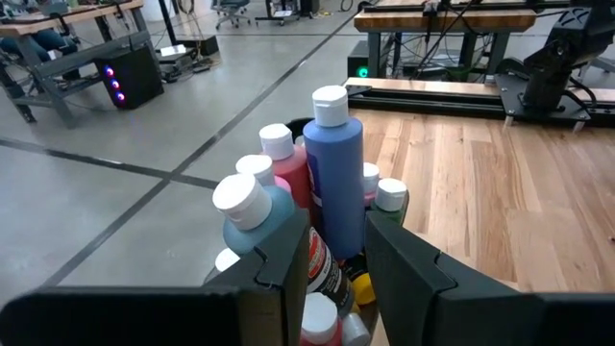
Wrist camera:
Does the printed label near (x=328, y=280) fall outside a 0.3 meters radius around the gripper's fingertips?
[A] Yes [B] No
[B]
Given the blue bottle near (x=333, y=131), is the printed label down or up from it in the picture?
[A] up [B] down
[B]
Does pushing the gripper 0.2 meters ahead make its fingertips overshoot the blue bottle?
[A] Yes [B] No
[A]
